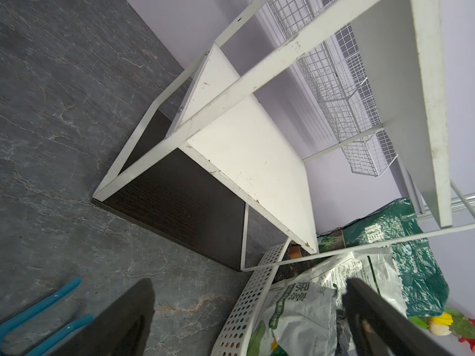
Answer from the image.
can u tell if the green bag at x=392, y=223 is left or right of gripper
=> Right
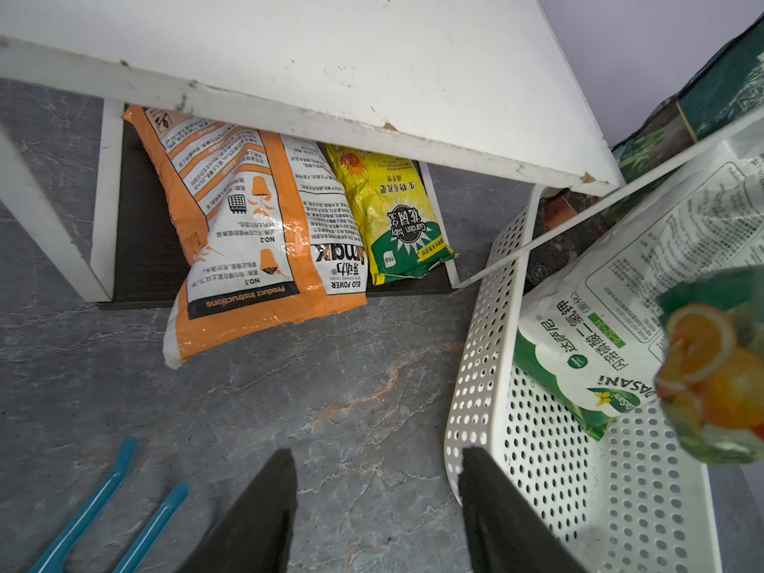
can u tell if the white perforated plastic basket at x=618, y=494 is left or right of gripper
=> Right
